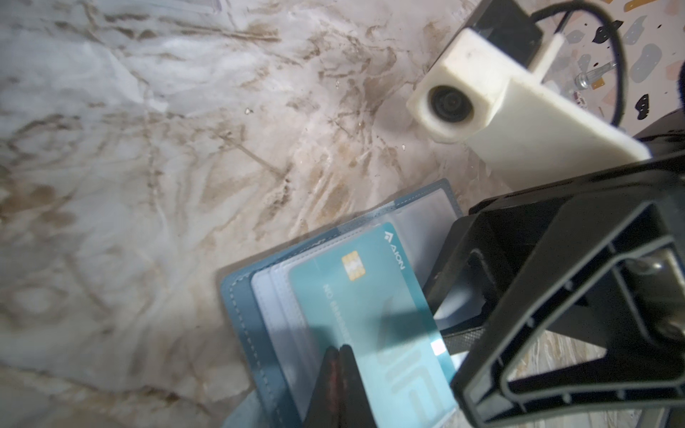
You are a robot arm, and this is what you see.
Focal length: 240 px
The credit card @ (370, 308) — depth?
Roughly 10.2 centimetres
How far into the scene is the point at (227, 155), counting from the camera?
Roughly 10.9 centimetres
how far the credit card @ (370, 308) from the card holder @ (237, 308)
Roughly 5.3 centimetres
Where along the depth axis is the card holder @ (237, 308), counting from the camera?
Roughly 9.1 centimetres
Estimate the true distance between the point at (277, 200) and the point at (118, 163).
Roughly 5.9 centimetres
How far does the point at (118, 163) lie from the point of view of this shot?
Roughly 8.9 centimetres
